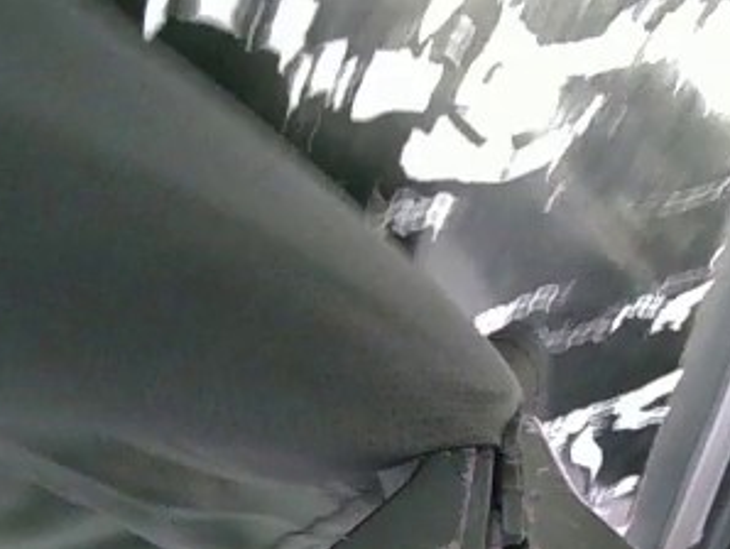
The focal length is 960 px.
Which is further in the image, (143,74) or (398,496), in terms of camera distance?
(143,74)

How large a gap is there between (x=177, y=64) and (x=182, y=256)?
0.03 m

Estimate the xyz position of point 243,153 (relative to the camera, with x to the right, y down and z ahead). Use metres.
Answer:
(-0.020, -0.020, 0.166)

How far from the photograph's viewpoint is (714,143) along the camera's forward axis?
20.7 centimetres

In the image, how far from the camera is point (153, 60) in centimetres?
15.7

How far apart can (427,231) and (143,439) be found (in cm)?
6.8

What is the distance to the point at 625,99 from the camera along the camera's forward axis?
192 mm

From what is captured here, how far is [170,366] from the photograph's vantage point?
0.17m

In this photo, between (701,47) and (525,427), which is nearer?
(525,427)

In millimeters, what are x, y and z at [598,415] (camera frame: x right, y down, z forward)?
(66, 40, 263)

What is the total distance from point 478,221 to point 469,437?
0.07 metres

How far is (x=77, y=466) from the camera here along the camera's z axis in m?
0.19

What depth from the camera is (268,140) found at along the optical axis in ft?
0.57

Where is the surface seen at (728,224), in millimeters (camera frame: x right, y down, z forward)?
(90, -13, 227)

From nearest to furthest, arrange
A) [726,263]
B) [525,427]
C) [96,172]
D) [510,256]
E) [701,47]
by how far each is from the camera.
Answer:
[525,427]
[96,172]
[701,47]
[510,256]
[726,263]

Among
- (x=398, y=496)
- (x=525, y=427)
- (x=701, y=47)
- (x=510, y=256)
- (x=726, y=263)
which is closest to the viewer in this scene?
(x=398, y=496)

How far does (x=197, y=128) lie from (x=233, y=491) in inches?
2.97

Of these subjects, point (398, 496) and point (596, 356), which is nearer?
point (398, 496)

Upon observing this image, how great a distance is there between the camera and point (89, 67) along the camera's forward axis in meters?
0.15

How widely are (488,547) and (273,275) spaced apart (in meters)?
0.08

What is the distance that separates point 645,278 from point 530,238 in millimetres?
40

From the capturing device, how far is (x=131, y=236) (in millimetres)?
160

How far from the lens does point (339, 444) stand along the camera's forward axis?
16.7cm
